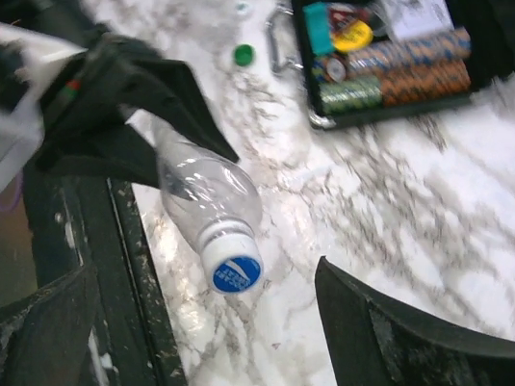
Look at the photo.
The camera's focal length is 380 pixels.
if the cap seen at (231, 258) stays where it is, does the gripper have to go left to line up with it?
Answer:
nope
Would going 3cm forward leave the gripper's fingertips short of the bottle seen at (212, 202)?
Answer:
yep
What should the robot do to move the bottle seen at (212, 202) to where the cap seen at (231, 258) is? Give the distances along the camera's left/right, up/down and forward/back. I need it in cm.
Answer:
1.0cm right, 2.8cm down and 2.9cm back
